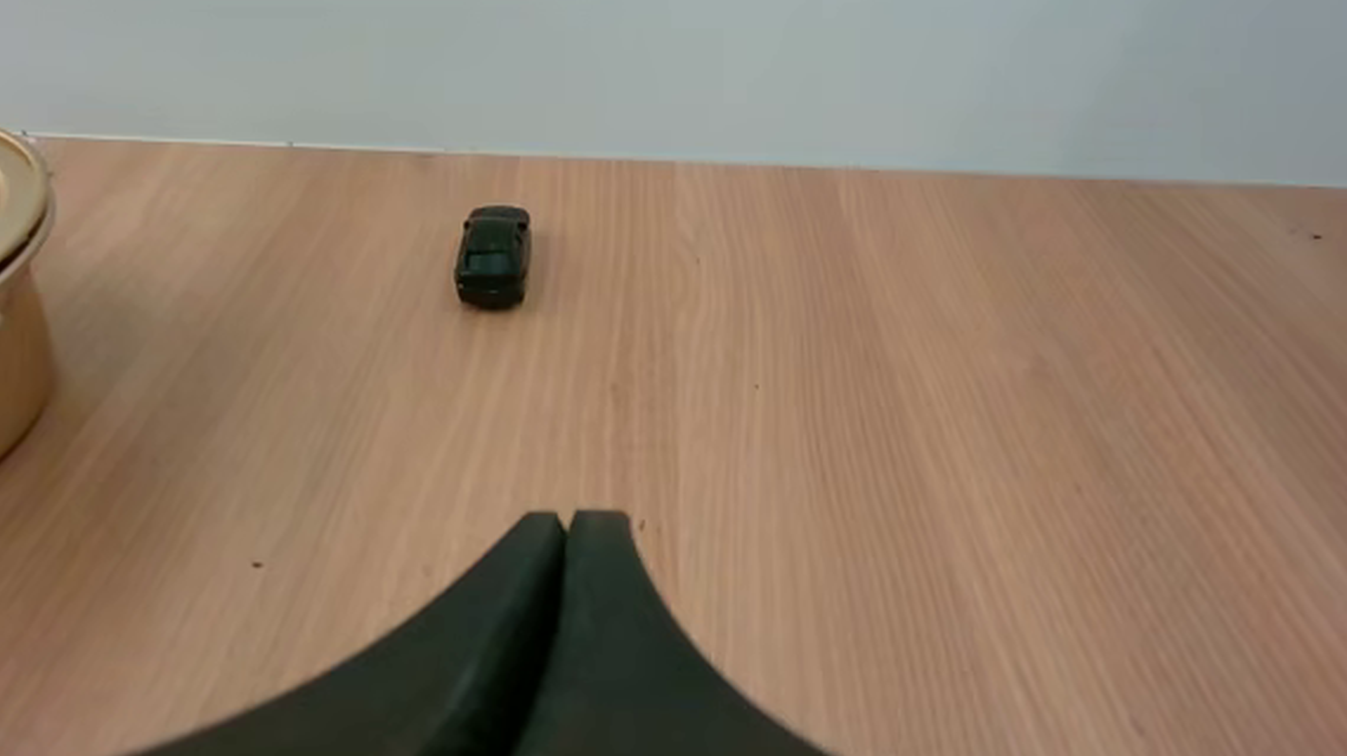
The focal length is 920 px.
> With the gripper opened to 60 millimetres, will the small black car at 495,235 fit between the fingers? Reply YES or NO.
YES
